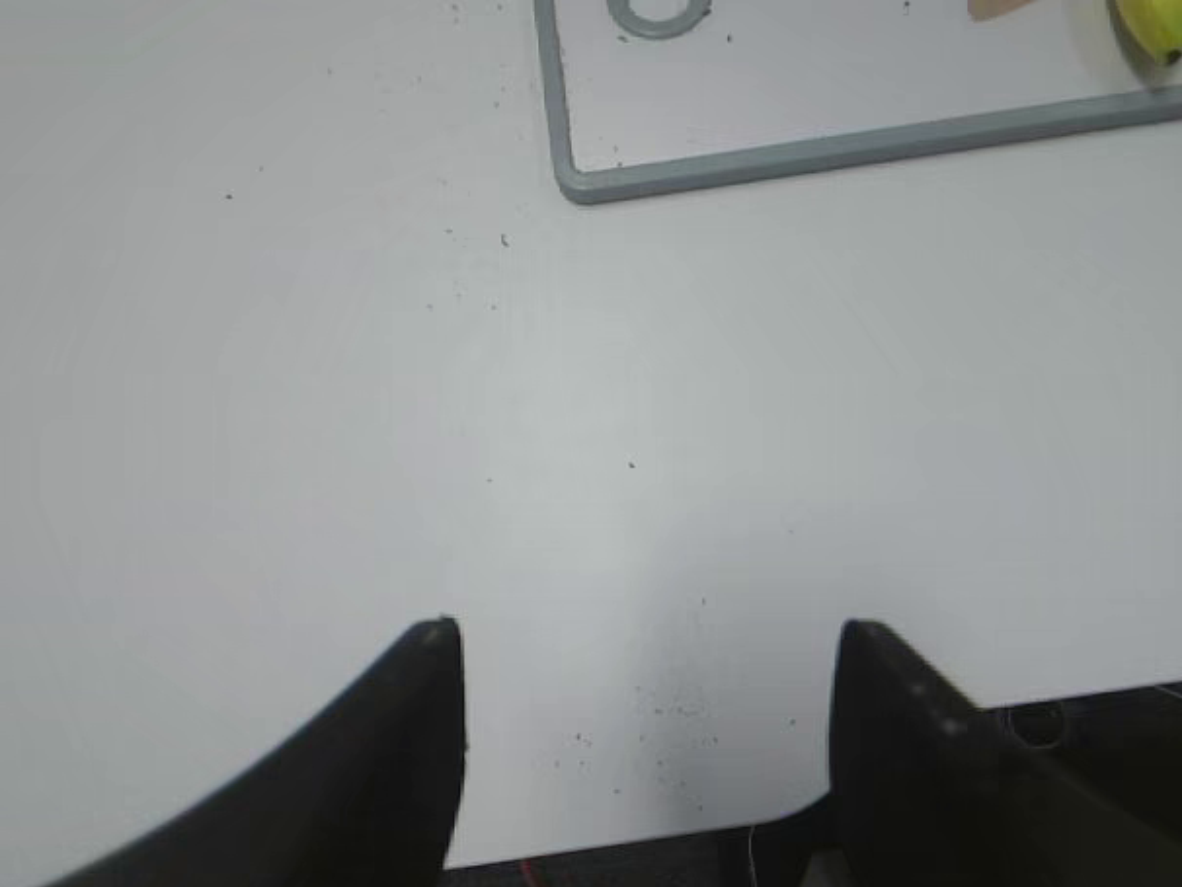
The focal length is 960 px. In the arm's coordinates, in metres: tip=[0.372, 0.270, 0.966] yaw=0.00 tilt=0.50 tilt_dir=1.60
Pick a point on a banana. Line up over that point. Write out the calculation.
Banana: pixel (1167, 34)
Spot straight below the gripper: (646, 618)
Offset right in the image: about 0.171 m
Offset up in the image: about 0.195 m
Image right, in the arm's axes = (cos(yaw), sin(yaw)) = (cos(0.00), sin(0.00)) = (1.000, 0.000)
Image up, in the arm's axes = (-sin(yaw), cos(yaw)) = (0.000, 1.000)
Move = offset right * image right + offset up * image up = 0.171 * (1.000, 0.000) + 0.195 * (0.000, 1.000) = (0.171, 0.195) m
New position = tip + move = (0.372, 0.270) + (0.171, 0.195) = (0.543, 0.465) m
Length of the move = sqrt(0.171^2 + 0.195^2) = 0.259 m
Lined up to begin with (within 0.02 m)? 0.259 >= 0.02, so no
